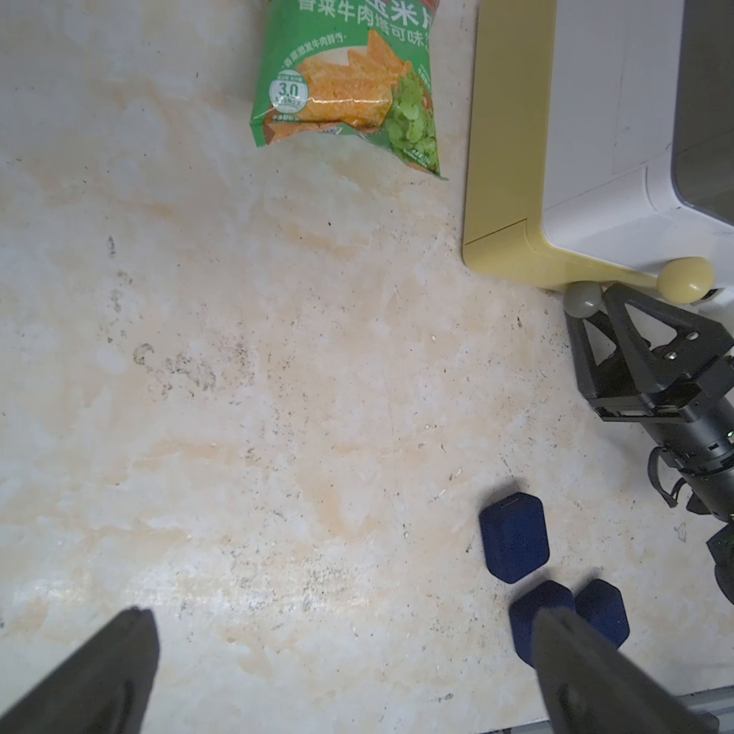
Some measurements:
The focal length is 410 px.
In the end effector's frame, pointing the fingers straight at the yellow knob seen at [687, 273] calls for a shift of 22.4 cm right and 3.3 cm up.
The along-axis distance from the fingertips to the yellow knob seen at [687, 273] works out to 19.9 cm.
